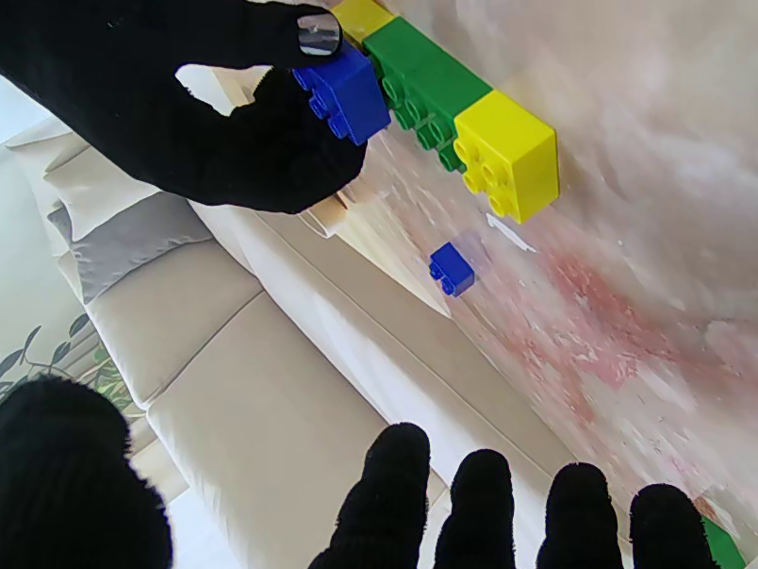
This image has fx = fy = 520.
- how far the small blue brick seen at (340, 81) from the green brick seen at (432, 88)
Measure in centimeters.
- 4.3 centimeters.
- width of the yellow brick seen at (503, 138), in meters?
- 0.037 meters.
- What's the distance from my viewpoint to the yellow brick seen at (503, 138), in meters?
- 0.169 meters.
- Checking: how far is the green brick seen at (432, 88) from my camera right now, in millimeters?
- 187 millimeters.
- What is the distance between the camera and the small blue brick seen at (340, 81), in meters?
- 0.205 meters.
